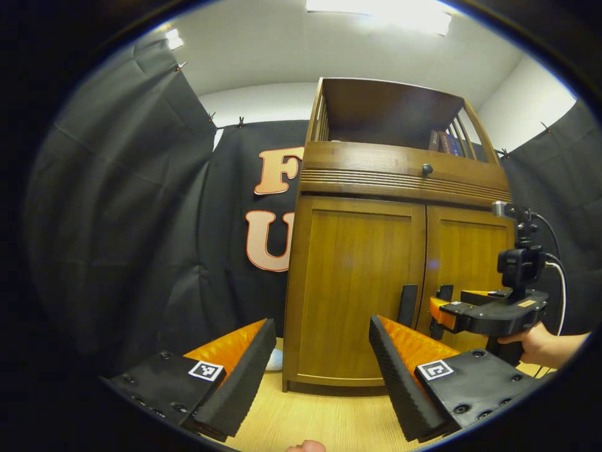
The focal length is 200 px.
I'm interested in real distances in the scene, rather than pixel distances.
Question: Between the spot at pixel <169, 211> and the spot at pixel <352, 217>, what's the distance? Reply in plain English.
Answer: Around 85.4 cm.

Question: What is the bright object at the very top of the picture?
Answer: It is a lit ceiling light.

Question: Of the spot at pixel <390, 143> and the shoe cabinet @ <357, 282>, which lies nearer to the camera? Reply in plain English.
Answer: The shoe cabinet @ <357, 282> is in front.

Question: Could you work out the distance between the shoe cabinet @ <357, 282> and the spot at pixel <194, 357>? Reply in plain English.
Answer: Around 36.7 cm.

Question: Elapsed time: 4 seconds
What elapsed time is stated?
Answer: 4 seconds

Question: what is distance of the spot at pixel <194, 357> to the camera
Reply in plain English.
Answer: I'd say 7.5 cm.

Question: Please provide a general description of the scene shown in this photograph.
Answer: The photograph is a wide-angle view of a wooden piece of furniture with two doors, standing in a room hung with dark fabric. Large orange-edged letters are displayed on the fabric to its left. The black and orange jaws of a gripper extend into the foreground, and a person's hand holds another device at the right.

